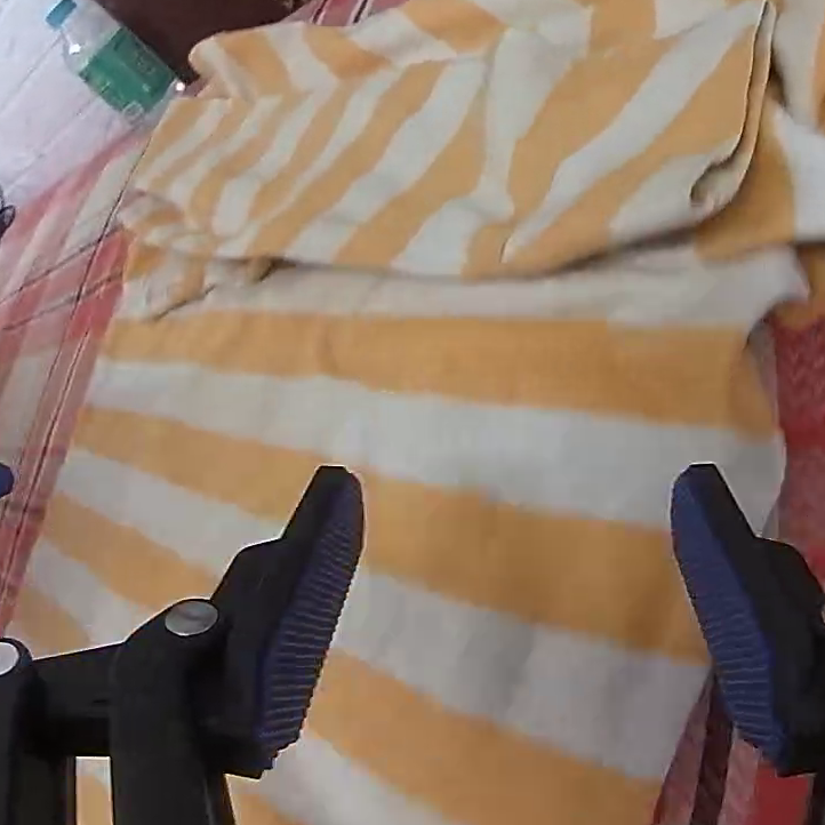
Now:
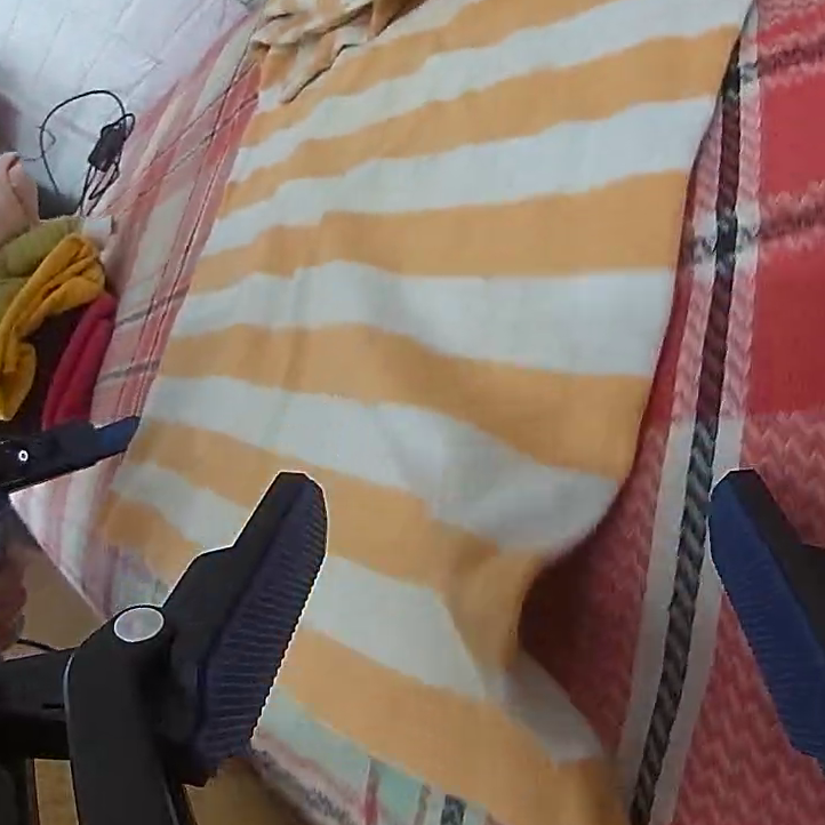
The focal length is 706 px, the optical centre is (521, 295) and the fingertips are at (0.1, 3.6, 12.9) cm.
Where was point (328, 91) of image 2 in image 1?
[193, 347]
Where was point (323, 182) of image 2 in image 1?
[182, 496]
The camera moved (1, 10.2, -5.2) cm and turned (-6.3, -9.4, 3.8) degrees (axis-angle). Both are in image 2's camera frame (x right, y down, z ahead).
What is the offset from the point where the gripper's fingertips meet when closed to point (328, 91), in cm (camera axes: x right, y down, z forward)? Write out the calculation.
Same point in image 1: (193, 347)
Lens distortion: too large to triangulate
Depth ≈ 33.6 cm
Right of the camera ≈ -9.7 cm
Down from the camera ≈ -10.2 cm
From the fingertips = (right, down, depth) - fingertips = (-9.7, -10.2, 33.6) - (0.1, 3.6, 12.9) = (-9.8, -13.8, 20.7) cm
Between the fingers? no
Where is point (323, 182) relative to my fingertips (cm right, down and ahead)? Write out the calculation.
Same point in image 1: (182, 496)
Lens distortion: too large to triangulate
Depth ≈ 29.9 cm
Right of the camera ≈ -8.7 cm
Down from the camera ≈ -5.0 cm
From the fingertips = (right, down, depth) - fingertips = (-8.7, -5.0, 29.9) - (0.1, 3.6, 12.9) = (-8.8, -8.6, 17.0) cm
Between the fingers? no
